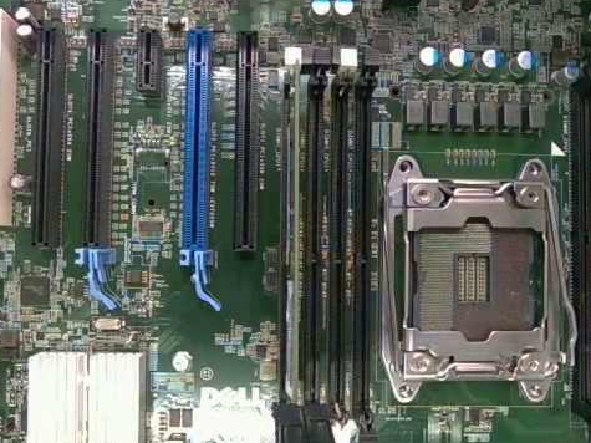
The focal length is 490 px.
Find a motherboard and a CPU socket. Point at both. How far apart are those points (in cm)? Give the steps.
Motherboard: at (336, 172), depth ≈ 21.0 cm
CPU socket: at (477, 309), depth ≈ 20.8 cm
Gap across the image ≈ 8.4 cm
Depth gap = 21.0 - 20.8 = 0.2 cm
Total distance = sqrt(gap across the image^2 + depth gap^2) = sqrt(8.4^2 + 0.2^2) = 8.4 cm
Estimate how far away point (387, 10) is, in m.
0.215
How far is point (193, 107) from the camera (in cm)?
20.4
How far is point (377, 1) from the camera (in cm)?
21.5
